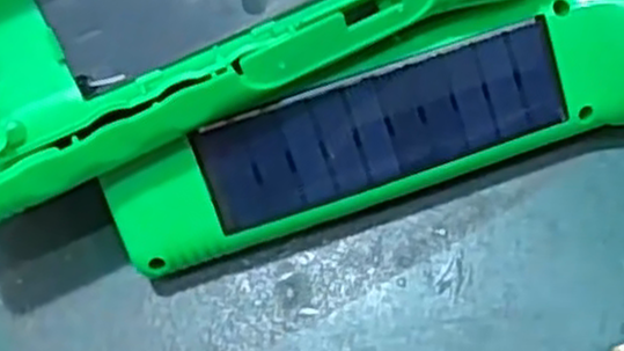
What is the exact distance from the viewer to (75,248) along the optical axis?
0.837 ft

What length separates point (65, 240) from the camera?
25.7 cm

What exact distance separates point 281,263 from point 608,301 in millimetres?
90

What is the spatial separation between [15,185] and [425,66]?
0.10 meters

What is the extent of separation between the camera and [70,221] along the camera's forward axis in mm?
257

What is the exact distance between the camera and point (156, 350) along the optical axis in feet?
0.80

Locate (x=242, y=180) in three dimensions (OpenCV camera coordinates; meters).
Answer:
(-0.017, 0.001, 0.227)

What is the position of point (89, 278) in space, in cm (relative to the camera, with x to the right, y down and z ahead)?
(-6.1, 2.8, 25.2)

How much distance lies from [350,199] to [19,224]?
94 millimetres

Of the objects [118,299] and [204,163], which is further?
[118,299]

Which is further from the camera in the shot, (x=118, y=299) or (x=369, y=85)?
(x=118, y=299)

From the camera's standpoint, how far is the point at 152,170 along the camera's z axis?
0.22m

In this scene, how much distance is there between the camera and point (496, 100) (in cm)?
22.9

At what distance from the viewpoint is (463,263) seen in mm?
243

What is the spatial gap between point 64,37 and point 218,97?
44 millimetres

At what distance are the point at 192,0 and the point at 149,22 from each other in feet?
0.04

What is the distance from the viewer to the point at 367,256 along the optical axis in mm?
246

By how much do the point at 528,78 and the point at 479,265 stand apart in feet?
0.17

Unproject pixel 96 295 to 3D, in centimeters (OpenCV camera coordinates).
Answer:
(-5.8, 3.3, 24.9)

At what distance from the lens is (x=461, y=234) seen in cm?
24.6
